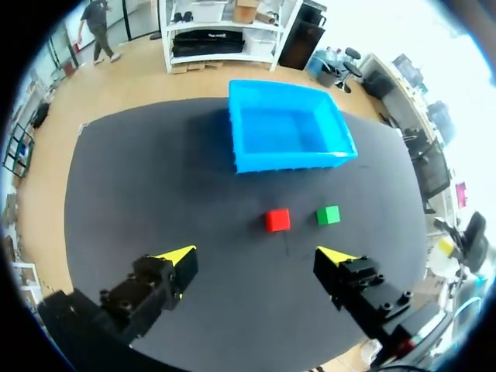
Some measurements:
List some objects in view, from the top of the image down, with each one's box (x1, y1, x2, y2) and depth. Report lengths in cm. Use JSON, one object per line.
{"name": "white shelf", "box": [170, 52, 274, 64], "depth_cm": 124.5}
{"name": "cardboard box", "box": [205, 60, 223, 69], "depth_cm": 126.1}
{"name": "black stool", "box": [336, 61, 363, 93], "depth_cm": 134.7}
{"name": "cardboard box", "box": [188, 62, 205, 71], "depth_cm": 120.3}
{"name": "cardboard box", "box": [171, 64, 188, 74], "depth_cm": 117.2}
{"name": "blue plastic bin", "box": [229, 81, 357, 173], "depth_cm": 31.9}
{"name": "green cube", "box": [316, 205, 340, 226], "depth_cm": 26.1}
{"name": "red cube", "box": [266, 208, 291, 232], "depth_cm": 24.1}

